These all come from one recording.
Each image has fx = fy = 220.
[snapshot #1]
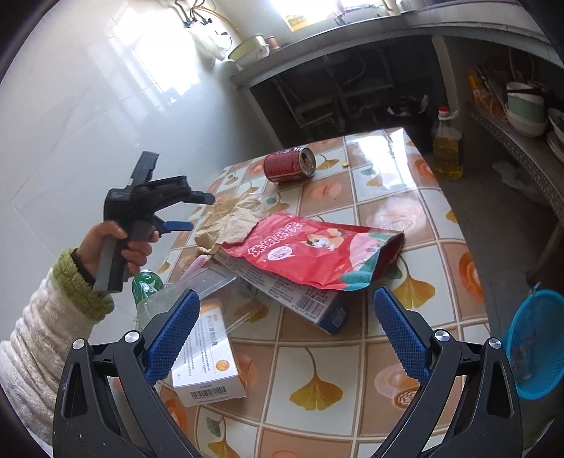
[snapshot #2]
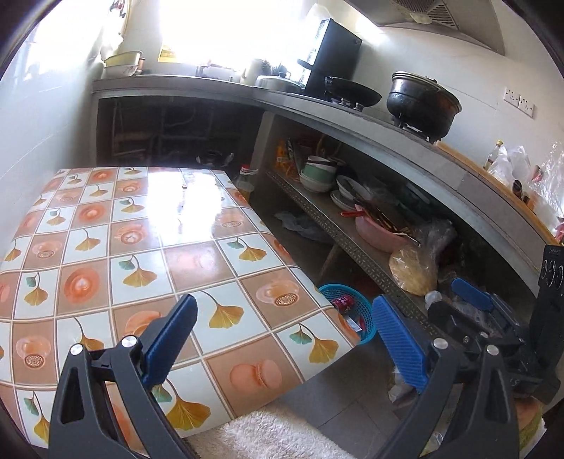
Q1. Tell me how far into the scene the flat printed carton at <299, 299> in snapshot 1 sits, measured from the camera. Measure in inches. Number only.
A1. 7.9

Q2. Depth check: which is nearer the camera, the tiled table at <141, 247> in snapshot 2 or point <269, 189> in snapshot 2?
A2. tiled table at <141, 247> in snapshot 2

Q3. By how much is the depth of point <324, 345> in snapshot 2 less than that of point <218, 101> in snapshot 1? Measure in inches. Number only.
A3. 20.4

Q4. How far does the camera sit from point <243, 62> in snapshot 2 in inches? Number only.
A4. 49.3

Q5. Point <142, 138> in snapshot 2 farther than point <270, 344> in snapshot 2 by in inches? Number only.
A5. 36.3

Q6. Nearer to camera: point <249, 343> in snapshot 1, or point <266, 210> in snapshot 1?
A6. point <249, 343> in snapshot 1

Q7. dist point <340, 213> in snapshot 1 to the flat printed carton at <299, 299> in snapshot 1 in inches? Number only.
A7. 6.6

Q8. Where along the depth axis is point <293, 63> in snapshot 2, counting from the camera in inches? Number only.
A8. 50.0

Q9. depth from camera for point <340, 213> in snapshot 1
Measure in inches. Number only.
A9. 12.6

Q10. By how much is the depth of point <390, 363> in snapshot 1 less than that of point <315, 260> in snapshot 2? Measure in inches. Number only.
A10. 40.7

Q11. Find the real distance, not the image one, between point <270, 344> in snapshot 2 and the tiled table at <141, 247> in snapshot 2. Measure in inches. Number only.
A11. 10.1

